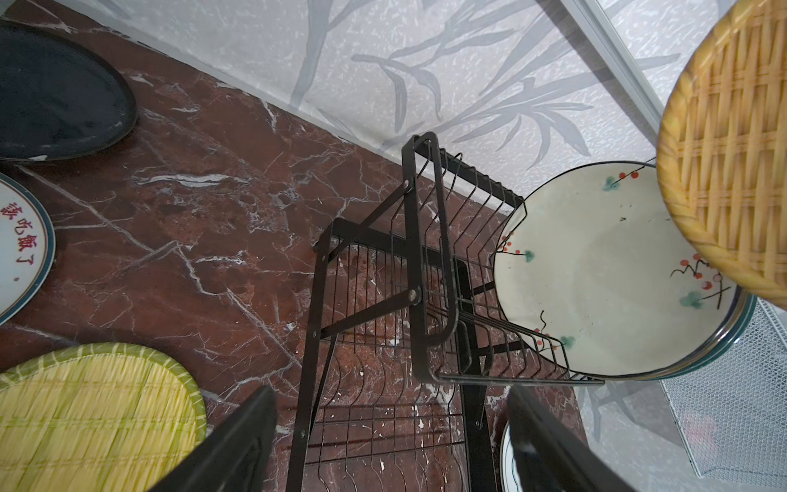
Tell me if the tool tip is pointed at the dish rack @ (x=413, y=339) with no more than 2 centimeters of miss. No.
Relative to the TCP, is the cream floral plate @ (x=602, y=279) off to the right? Yes.
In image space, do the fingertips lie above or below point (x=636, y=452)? The fingertips appear above point (x=636, y=452) in the camera image.
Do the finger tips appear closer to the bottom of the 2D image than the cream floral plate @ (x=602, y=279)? Yes.
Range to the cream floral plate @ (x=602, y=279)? 28.5 centimeters or so.
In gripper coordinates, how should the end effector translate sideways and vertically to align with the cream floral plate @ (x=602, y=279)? It's 21.9 centimeters to the right and 7.1 centimeters down in the gripper's frame.
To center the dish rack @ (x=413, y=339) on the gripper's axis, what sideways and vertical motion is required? In the gripper's frame, pointing the fingers straight at the dish rack @ (x=413, y=339) calls for a shift of 1.5 centimeters to the right and 5.4 centimeters down.
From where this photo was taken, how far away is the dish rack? It's roughly 19.3 centimeters from the lens.
